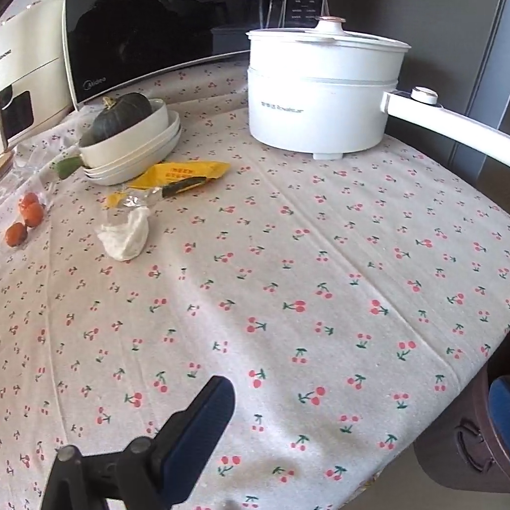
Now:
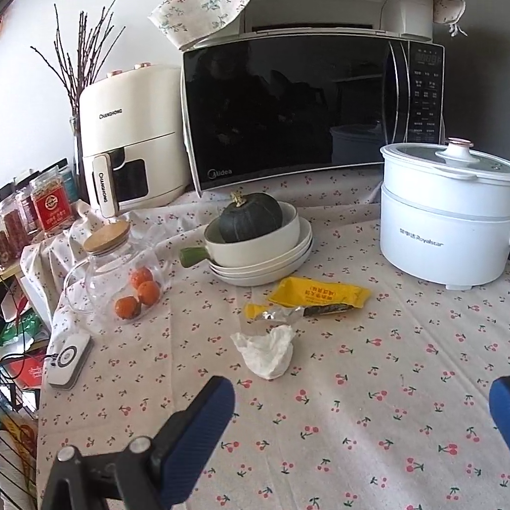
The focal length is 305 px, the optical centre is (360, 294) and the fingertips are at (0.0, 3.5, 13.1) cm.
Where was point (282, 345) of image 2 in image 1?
[136, 224]
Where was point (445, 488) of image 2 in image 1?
[289, 349]
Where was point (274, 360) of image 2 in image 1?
[127, 239]
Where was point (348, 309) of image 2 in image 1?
[203, 182]
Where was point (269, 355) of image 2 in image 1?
[123, 235]
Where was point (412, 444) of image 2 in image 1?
[255, 302]
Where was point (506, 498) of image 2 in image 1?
[366, 362]
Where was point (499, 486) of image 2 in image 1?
[356, 347]
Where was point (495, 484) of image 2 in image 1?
[351, 345]
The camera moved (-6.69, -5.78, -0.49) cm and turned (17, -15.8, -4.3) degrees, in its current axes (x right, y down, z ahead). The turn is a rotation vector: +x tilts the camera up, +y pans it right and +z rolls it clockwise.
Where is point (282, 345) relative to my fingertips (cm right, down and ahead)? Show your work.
Match in image 1: (136, 224)
Lens distortion: too large to triangulate
Depth ≈ 31.1 cm
Right of the camera ≈ -8.2 cm
Down from the camera ≈ 5.4 cm
Offset = (right, down, depth) − fingertips = (-8.2, 5.4, 31.1) − (0.0, 3.5, 13.1) = (-8.2, 1.9, 18.0) cm
Between the fingers? no
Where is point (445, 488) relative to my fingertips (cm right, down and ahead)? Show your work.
Match in image 1: (289, 349)
Lens distortion: too large to triangulate
Depth ≈ 20.4 cm
Right of the camera ≈ 6.8 cm
Down from the camera ≈ 15.8 cm
Offset = (right, down, depth) − fingertips = (6.8, 15.8, 20.4) − (0.0, 3.5, 13.1) = (6.8, 12.3, 7.3) cm
Between the fingers? no
